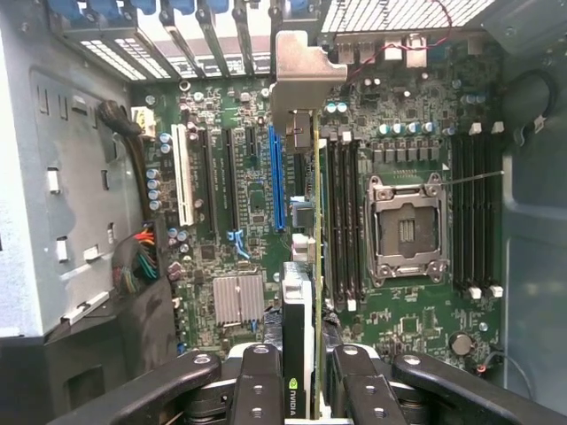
I need the depth offset of pixel (40, 395) relative to the gpu located at (299, 305), please. In centimetres, please. A rough figure will do. Say it as you would aloud.
=> Five centimetres.
So how far is the gpu located at (299, 305) from the motherboard located at (257, 204) (centimetres)? A rough figure will do. Say it as you would aloud.
=> Twenty centimetres.
I'd like the distance from the camera to the bare CPU socket located at (406, 231). In centimetres, please. A rough figure will do. Say it as you would aloud.
=> Thirty-two centimetres.
So how much further back is the motherboard located at (257, 204) than pixel (141, 372), then (centimetres)? A rough figure will do. Say it as you would aloud.
=> Nine centimetres.
